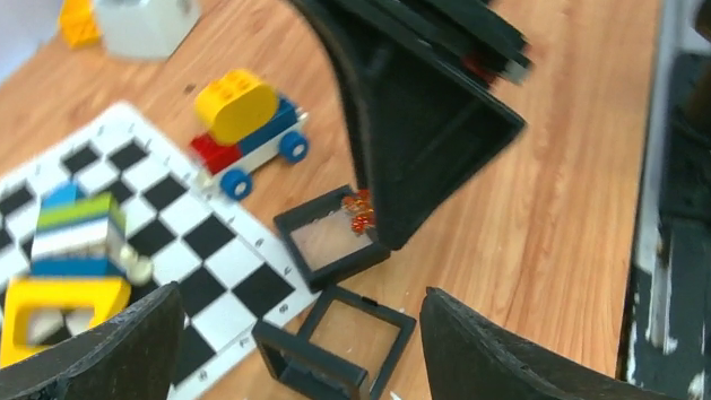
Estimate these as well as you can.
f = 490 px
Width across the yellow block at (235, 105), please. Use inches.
2.3
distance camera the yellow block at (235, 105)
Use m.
0.383
